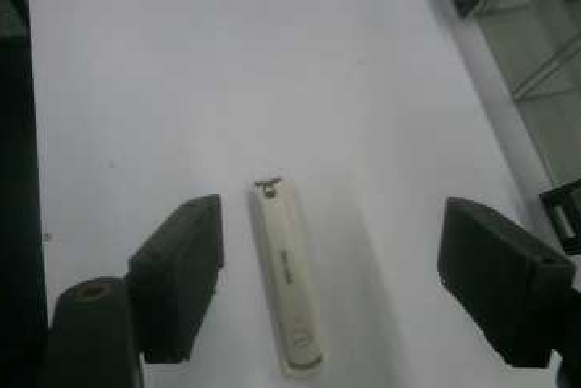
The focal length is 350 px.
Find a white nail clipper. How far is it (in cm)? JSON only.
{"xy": [299, 330], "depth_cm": 12.2}
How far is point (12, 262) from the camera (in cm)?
13.2
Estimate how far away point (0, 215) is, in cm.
14.0
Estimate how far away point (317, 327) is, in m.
0.124
